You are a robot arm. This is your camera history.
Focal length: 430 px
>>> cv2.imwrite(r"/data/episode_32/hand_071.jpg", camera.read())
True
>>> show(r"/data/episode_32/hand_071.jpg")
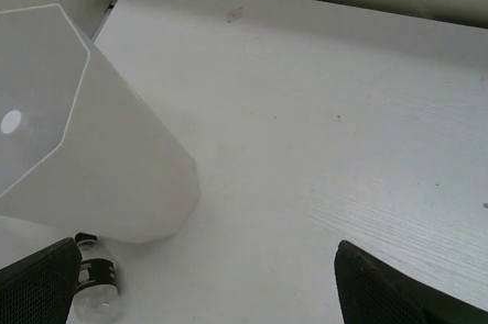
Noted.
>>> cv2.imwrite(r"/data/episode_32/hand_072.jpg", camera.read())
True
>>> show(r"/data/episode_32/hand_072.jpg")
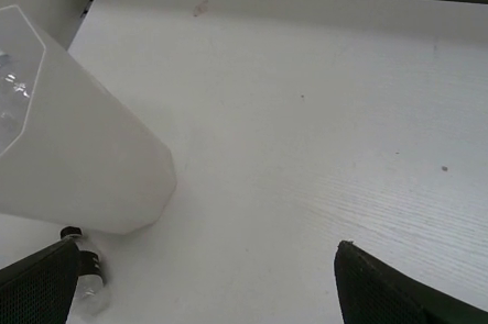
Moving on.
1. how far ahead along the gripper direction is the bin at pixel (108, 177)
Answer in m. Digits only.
0.257
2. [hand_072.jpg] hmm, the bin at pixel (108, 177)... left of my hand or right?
left
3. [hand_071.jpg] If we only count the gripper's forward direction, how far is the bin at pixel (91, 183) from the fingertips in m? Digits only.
0.192
